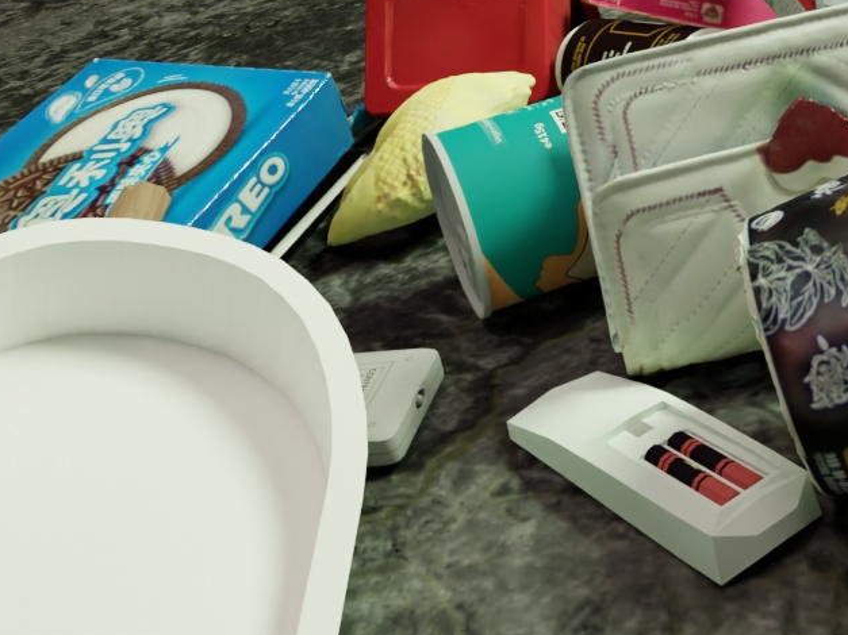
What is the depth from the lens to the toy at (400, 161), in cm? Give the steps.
Edges: (495, 71), (345, 245)
Real span across the view ≈ 14.7 cm
Span in the image = sqrt((495 - 345)^2 + (245 - 71)^2) = 230 px
Focal length ≈ 1240 px
Distance from the camera = focal length * real span / span in the image = 1240 * 14.7 / 230 = 79.3 cm
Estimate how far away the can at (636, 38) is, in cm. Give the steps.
Edges: (557, 87), (717, 28)
Real span across the view ≈ 11.7 cm
Span in the image = sqrt((717 - 557)^2 + (87 - 28)^2) = 171 px
Distance from the camera = focal length * real span / span in the image = 1240 * 11.7 / 171 = 84.8 cm
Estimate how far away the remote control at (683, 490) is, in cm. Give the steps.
Edges: (558, 385), (782, 542)
Real span across the view ≈ 10.6 cm
Span in the image = sqrt((782 - 558)^2 + (542 - 385)^2) = 274 px
Distance from the camera = focal length * real span / span in the image = 1240 * 10.6 / 274 = 48.0 cm
